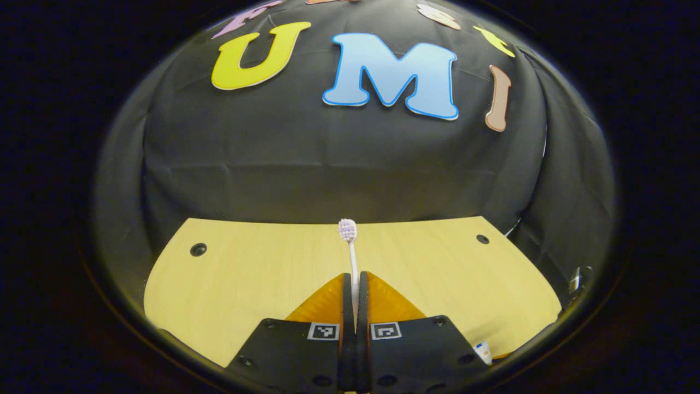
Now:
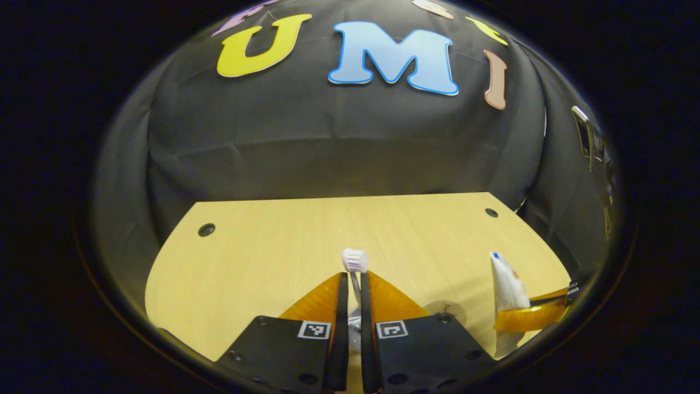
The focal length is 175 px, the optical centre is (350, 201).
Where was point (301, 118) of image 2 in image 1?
[294, 142]
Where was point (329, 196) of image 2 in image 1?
[319, 221]
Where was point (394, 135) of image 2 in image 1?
[387, 162]
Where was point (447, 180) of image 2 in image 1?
[439, 206]
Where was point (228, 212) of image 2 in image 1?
[219, 233]
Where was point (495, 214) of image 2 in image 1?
[486, 241]
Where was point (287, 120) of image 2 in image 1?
[280, 144]
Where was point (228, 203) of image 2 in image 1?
[220, 222]
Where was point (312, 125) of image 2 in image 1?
[304, 150]
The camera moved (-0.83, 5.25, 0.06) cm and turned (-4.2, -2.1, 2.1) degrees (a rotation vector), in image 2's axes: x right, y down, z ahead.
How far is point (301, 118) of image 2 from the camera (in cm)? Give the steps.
In image 1: (294, 142)
Lens distortion: too large to triangulate
Depth ≈ 41.0 cm
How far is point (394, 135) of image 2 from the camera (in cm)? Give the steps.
In image 1: (387, 162)
Lens distortion: too large to triangulate
Depth ≈ 46.1 cm
